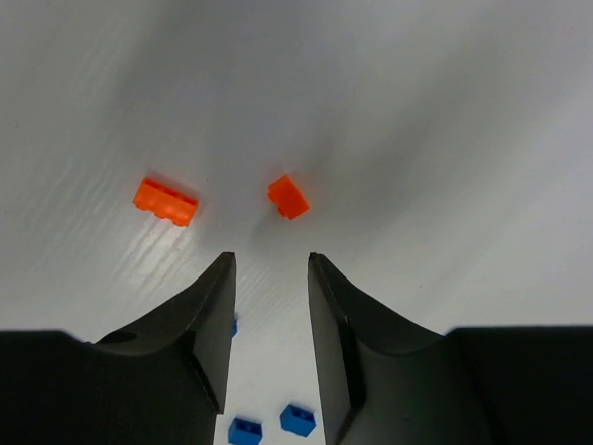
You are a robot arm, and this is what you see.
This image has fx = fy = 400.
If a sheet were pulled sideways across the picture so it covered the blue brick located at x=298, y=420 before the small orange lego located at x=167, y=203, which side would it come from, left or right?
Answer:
right
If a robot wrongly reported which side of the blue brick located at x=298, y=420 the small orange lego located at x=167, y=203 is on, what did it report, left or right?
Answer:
right
